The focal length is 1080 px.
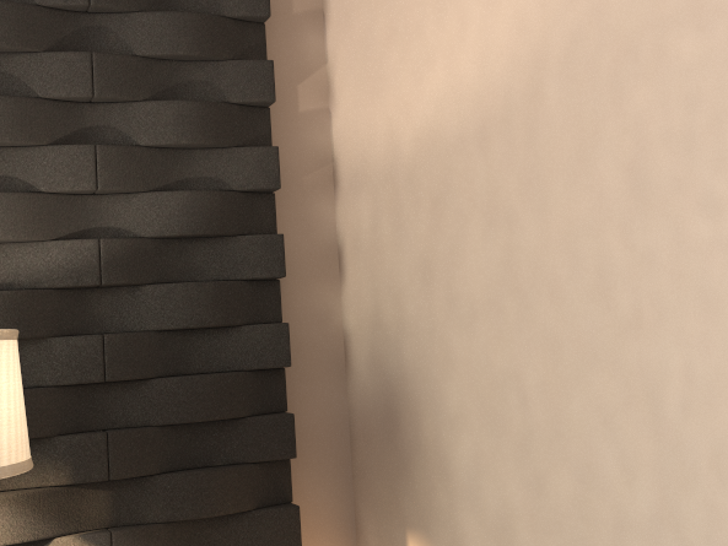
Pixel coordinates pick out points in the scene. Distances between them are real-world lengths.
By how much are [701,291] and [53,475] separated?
144 centimetres

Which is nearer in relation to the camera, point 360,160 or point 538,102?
point 538,102

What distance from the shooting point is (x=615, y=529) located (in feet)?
5.02

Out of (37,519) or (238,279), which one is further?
(238,279)

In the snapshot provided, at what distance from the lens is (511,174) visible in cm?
177

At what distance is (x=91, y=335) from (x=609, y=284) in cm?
118

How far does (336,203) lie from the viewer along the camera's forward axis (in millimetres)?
2568

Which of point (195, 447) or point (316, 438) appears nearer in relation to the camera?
point (195, 447)

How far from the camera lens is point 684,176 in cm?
134

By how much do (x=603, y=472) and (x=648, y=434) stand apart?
13 cm

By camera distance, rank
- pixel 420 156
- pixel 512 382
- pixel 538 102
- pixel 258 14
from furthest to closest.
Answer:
pixel 258 14
pixel 420 156
pixel 512 382
pixel 538 102

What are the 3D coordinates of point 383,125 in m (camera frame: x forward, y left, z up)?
(2.28, -0.04, 0.31)

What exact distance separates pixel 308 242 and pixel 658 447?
1276 millimetres

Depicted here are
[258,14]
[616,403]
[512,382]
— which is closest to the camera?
[616,403]

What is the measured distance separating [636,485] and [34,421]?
1266 millimetres

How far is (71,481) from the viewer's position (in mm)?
2239

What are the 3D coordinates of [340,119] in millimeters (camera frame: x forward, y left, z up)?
(2523, 53, 360)

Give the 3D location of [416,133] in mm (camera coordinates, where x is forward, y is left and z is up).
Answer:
(2116, -105, 276)

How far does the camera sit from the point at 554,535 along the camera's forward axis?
1692 mm

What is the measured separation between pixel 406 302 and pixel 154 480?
0.65 meters

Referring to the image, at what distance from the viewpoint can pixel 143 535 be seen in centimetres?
228

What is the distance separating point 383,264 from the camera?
2309 mm

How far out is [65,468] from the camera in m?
2.24
